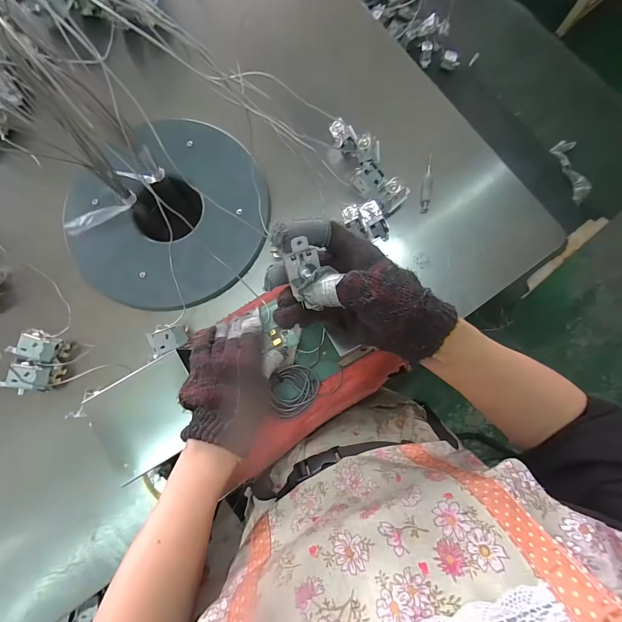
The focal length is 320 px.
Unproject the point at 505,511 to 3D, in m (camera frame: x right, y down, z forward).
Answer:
(0.129, 0.134, 0.216)

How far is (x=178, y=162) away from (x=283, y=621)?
57.7 centimetres

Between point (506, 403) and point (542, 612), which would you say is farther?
point (506, 403)

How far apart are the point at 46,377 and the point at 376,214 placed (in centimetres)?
50.7

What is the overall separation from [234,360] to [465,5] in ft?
3.415

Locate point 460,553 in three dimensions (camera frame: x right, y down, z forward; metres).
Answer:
(0.094, 0.152, 0.202)

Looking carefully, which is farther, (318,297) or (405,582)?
(318,297)

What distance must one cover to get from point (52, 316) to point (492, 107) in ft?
3.705

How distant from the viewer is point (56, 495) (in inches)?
23.71

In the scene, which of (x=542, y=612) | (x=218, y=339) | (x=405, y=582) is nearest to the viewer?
(x=542, y=612)

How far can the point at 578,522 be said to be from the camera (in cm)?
20.8

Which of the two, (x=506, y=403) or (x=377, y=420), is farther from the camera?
(x=377, y=420)

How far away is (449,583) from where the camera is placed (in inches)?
7.70

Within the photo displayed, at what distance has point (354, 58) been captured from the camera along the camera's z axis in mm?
683

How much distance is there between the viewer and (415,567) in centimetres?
20.6

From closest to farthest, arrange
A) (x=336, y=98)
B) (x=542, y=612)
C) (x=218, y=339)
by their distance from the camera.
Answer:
(x=542, y=612) → (x=218, y=339) → (x=336, y=98)

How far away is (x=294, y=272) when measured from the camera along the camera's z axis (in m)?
0.279

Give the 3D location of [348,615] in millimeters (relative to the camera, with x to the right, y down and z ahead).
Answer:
(23, 183, 194)

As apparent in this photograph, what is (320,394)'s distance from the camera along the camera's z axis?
463 millimetres

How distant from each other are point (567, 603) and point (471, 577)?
0.046m

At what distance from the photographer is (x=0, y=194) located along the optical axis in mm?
564

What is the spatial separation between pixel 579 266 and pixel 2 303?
1770mm

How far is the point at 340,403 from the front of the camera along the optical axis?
458 mm
